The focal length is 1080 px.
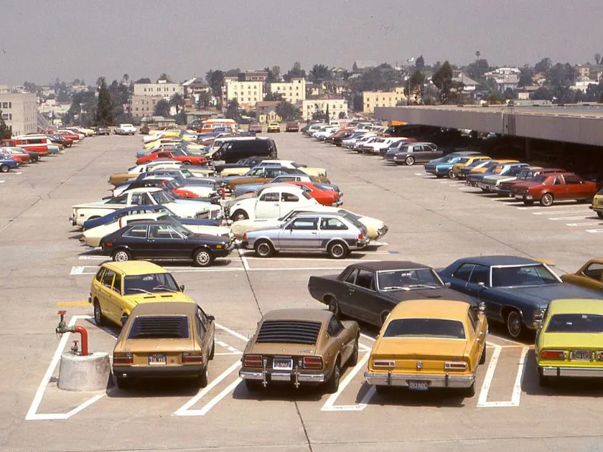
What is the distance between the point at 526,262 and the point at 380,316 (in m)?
3.52

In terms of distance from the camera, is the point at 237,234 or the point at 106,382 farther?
the point at 237,234

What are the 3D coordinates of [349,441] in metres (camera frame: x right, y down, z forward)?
(0.63, 2.80, 14.06)

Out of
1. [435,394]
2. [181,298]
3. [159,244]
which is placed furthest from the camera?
[159,244]

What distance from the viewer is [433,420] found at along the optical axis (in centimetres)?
1503

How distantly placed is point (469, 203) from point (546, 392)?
30.7m

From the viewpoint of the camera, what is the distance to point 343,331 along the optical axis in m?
17.5

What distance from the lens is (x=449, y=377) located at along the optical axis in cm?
1546

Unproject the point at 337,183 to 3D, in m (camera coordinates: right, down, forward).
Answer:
(1.89, -2.27, 57.55)

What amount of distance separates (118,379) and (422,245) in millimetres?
18509

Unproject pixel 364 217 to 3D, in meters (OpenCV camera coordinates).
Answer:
(1.93, -0.25, 33.42)

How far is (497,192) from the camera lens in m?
50.0

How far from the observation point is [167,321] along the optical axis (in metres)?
17.0

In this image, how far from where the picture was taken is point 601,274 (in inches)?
883

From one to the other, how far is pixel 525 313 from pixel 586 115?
37488mm

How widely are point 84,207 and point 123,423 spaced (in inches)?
886

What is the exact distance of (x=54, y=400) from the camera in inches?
643

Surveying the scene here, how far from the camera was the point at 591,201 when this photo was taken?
46334mm

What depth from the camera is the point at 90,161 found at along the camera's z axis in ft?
253

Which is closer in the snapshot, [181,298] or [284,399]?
[284,399]

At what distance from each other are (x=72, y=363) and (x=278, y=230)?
47.9 feet

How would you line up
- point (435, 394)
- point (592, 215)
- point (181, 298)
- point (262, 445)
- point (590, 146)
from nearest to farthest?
point (262, 445) < point (435, 394) < point (181, 298) < point (592, 215) < point (590, 146)

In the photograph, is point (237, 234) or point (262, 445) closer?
point (262, 445)
